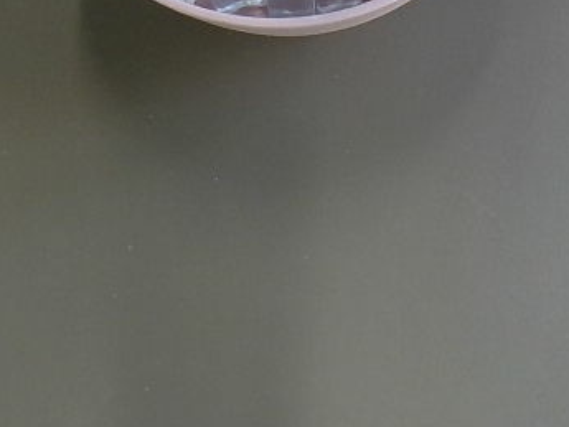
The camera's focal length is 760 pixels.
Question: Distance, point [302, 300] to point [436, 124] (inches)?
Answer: roughly 4.2 inches

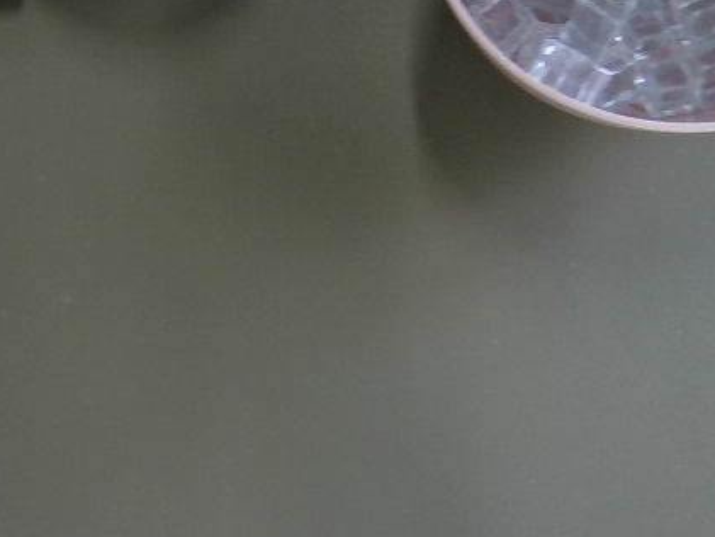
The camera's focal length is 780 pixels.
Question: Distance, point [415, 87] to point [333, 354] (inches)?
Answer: roughly 5.6 inches

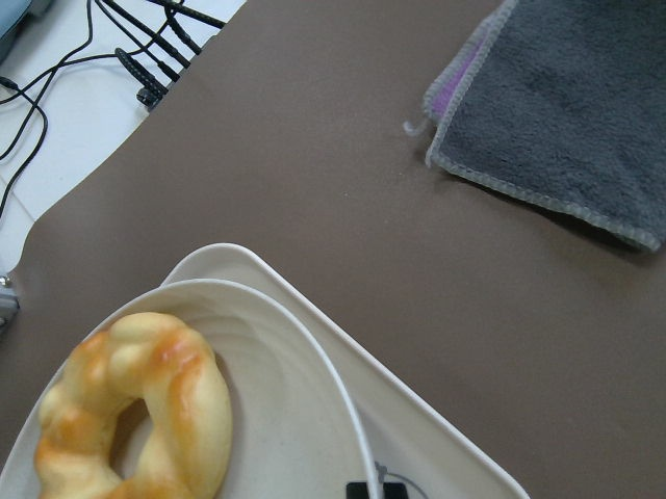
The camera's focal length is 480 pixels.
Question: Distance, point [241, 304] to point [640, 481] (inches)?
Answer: roughly 6.9 inches

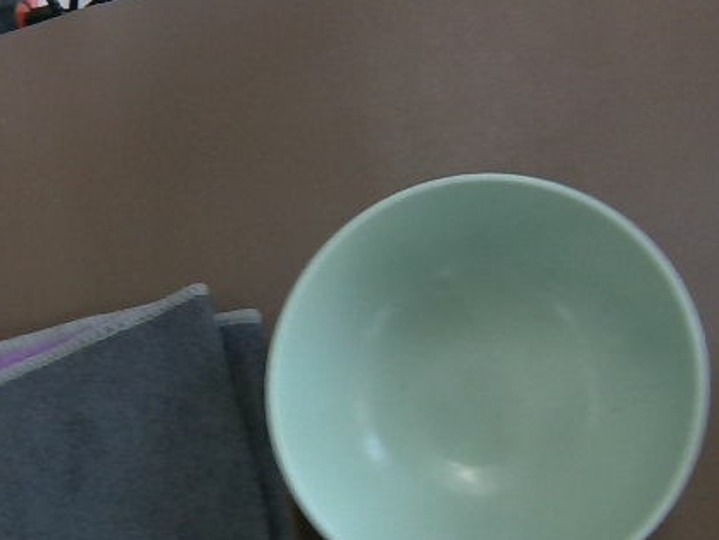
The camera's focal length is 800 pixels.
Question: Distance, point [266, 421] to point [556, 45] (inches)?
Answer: roughly 7.6 inches

